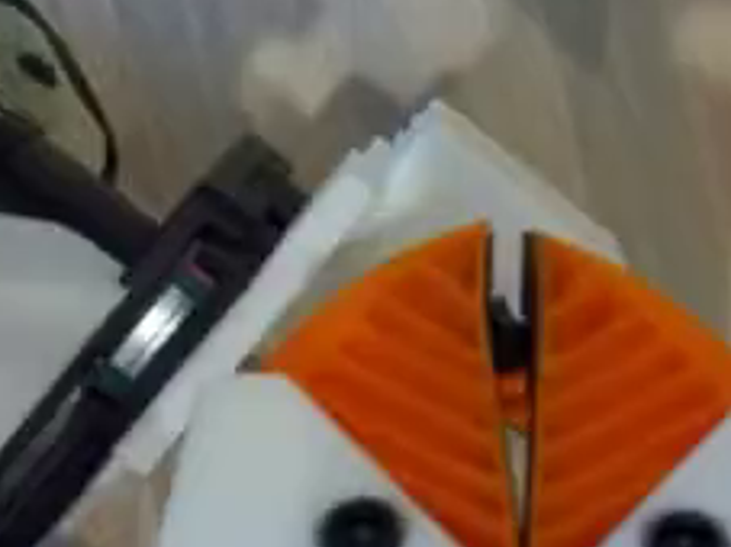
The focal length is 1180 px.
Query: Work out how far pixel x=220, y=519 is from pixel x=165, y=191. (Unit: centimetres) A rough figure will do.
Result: 29 centimetres
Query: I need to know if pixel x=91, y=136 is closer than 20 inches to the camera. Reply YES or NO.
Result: YES
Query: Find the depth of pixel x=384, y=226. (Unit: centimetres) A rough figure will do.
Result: 22 centimetres
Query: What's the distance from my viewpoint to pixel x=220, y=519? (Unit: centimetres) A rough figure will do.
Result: 14 centimetres
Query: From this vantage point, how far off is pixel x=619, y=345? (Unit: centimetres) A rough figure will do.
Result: 17 centimetres
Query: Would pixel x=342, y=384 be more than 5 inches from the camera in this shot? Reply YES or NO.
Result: YES
